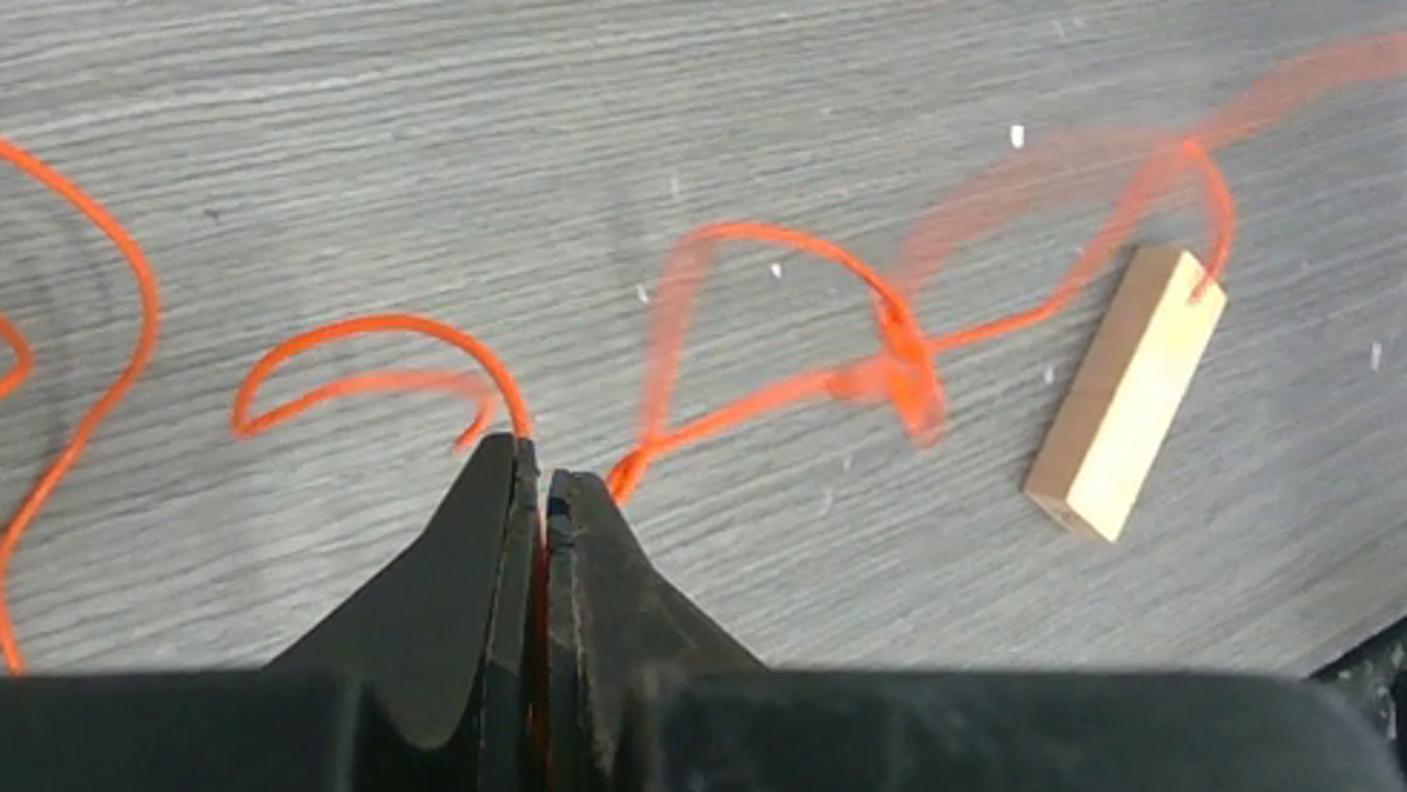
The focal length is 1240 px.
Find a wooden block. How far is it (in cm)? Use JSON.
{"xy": [1108, 430], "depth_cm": 30.9}
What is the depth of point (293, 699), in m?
0.034
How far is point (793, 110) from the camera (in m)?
0.265
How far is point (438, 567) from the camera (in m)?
0.101
